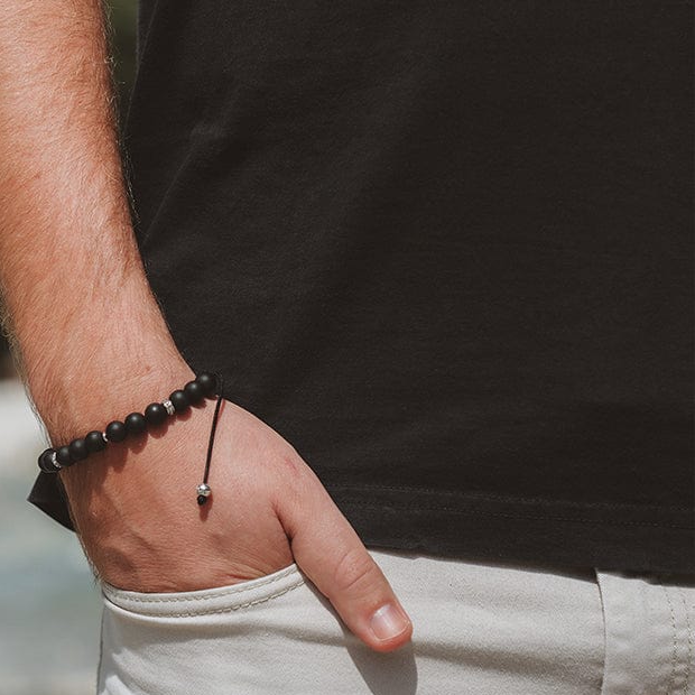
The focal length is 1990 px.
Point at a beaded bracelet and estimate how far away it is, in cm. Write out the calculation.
Location: (139, 427)
Opposite edges: (38, 463), (222, 398)
Apparent size = sqrt((222 - 38)^2 + (463 - 398)^2) = 195 px
Physical size: about 7.4 cm
Depth = focal length * physical size / apparent size = 1990 * 7.4 / 195 = 75.5 cm
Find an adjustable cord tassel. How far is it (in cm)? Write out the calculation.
Location: (203, 484)
Opposite edges: (201, 504), (221, 374)
Apparent size = sqrt((221 - 201)^2 + (504 - 374)^2) = 132 px
Physical size: about 4.9 cm
Depth = focal length * physical size / apparent size = 1990 * 4.9 / 132 = 73.9 cm
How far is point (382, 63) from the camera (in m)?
0.75
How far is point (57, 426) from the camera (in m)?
0.77
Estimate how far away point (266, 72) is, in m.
0.76
